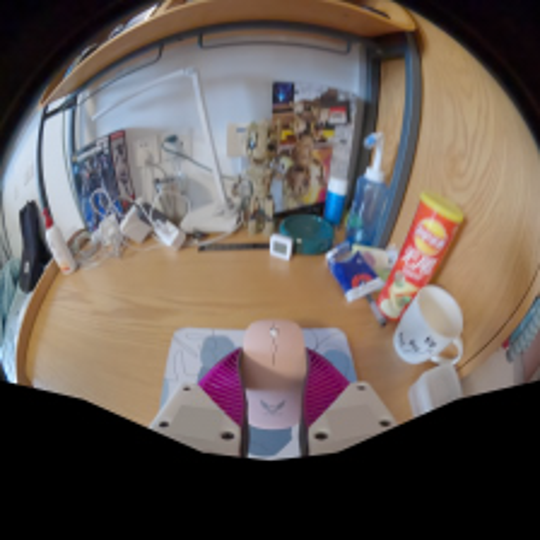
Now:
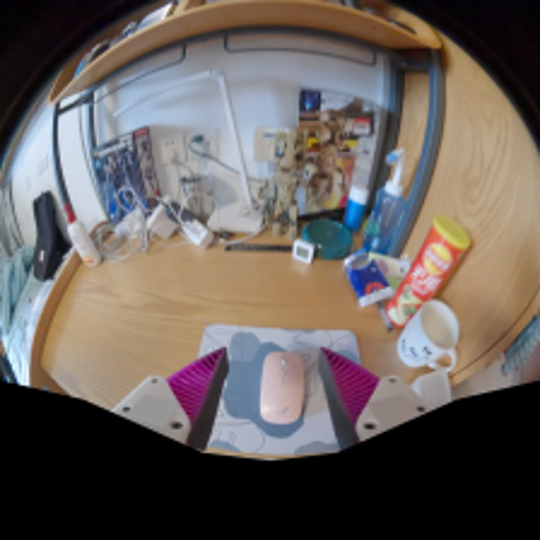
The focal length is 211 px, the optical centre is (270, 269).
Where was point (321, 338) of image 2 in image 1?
[306, 338]
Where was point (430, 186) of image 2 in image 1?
[413, 169]
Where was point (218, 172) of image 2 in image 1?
[191, 171]
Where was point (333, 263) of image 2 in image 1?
[315, 259]
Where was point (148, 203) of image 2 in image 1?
[122, 207]
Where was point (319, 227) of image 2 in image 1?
[297, 222]
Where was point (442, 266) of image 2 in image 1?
[436, 244]
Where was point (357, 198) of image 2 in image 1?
[337, 189]
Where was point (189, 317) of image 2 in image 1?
[159, 321]
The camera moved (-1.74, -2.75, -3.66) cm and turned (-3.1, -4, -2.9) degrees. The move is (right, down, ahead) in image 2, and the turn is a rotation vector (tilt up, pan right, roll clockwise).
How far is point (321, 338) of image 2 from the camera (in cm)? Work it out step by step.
Match in image 1: (306, 338)
Lens distortion: small
Without the rotation = (306, 338) rotated by (3.1, 4, 2.9) degrees = (317, 329)
Disparity in y = 329 - 338 = -9 px, too small to triangulate
Estimated depth ≈ 33.6 cm
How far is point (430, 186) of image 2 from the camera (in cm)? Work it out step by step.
Match in image 1: (413, 169)
Lens distortion: too large to triangulate
Estimated depth ≈ 31.1 cm
